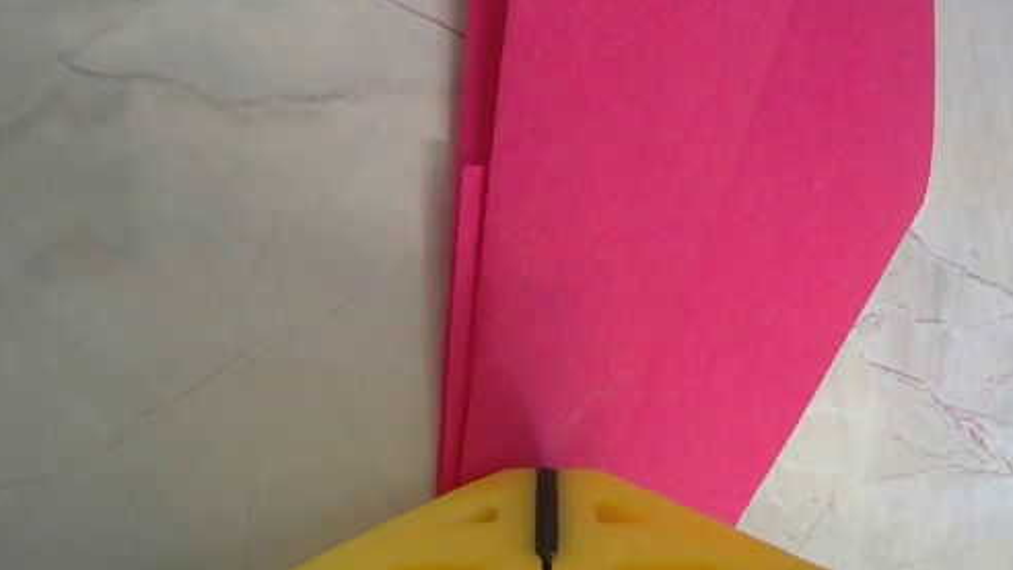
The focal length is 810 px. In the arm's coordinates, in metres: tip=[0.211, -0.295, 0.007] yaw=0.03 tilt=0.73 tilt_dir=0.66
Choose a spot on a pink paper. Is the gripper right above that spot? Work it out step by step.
Pink paper: at (713, 128)
Going straight down, the gripper lands at: (528, 507)
Offset right in the picture ≈ 0.026 m
Offset up in the picture ≈ 0.045 m
Picture right, in the arm's axes = (cos(yaw), sin(yaw)) = (cos(0.03), sin(0.03)) = (1.000, 0.030)
Picture up, in the arm's axes = (-sin(yaw), cos(yaw)) = (-0.030, 1.000)
Move = offset right × picture right + offset up × picture up = 0.026 × (1.000, 0.030) + 0.045 × (-0.030, 1.000) = (0.025, 0.046) m
Target = tip + move = (0.211, -0.295) + (0.025, 0.046) = (0.236, -0.249) m
Length of the move = √(0.025² + 0.046²) = 0.052 m
Lined up (within 0.02 m)? 0.052 ≥ 0.02, so no
